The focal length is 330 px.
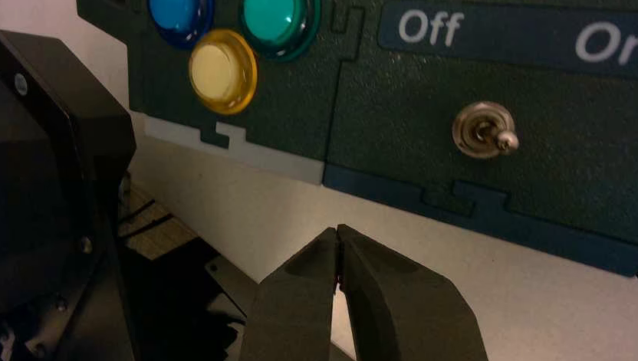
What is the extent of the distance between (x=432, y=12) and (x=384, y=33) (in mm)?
15

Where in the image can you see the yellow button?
(221,70)

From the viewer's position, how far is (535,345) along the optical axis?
18.8cm

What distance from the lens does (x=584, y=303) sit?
0.17 m

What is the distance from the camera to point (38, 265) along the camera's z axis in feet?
0.55

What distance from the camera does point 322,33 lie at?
0.11 m

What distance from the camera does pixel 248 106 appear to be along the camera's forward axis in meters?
0.13

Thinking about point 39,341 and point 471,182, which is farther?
point 39,341

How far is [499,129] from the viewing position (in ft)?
0.29

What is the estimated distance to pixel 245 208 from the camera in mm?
261

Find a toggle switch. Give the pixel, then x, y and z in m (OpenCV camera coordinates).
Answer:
(484,134), at (0.047, -0.013, 0.092)

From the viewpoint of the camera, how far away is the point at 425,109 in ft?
0.33

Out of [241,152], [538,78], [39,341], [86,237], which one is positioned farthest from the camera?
[39,341]

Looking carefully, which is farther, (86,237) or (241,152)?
(86,237)

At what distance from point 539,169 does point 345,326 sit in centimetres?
19.3

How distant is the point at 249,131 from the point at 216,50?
3.3cm

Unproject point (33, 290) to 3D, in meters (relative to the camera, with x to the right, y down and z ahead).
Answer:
(-0.155, 0.060, 0.175)

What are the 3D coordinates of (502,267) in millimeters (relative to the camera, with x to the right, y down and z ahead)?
(106, 51, 187)
